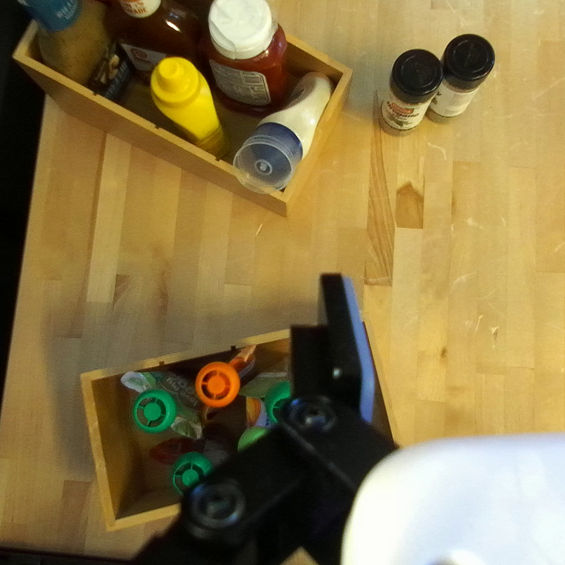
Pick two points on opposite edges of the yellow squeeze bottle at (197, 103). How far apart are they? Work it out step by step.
Physical size ≈ 4.0 cm
Edges: (174, 122), (211, 93)
Size in the image = √((211 − 174)² + (122 − 93)²) = 47 px
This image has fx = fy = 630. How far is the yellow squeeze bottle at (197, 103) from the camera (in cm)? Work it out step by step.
Distance = focal length × physical size / size in the image = 630 × 4.0 / 47 = 53.6 cm
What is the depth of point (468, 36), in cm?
55.9
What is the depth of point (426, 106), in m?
0.589
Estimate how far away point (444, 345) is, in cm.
62.0
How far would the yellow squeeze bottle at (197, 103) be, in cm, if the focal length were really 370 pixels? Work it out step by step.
Distance = focal length × physical size / size in the image = 370 × 4.0 / 47 = 31.5 cm
